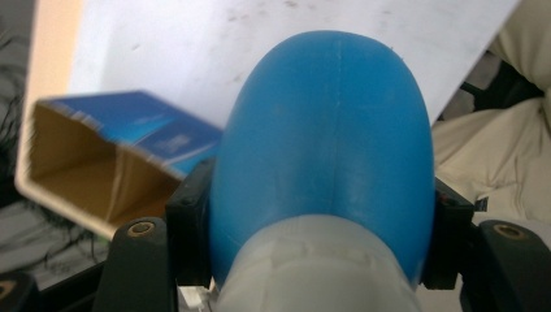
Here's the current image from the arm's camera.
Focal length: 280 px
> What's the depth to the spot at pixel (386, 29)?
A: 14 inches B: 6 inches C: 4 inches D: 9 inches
A
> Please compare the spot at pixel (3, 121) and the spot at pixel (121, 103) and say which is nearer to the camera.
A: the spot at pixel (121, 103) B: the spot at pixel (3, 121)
A
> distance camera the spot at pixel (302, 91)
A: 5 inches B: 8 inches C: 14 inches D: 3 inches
D
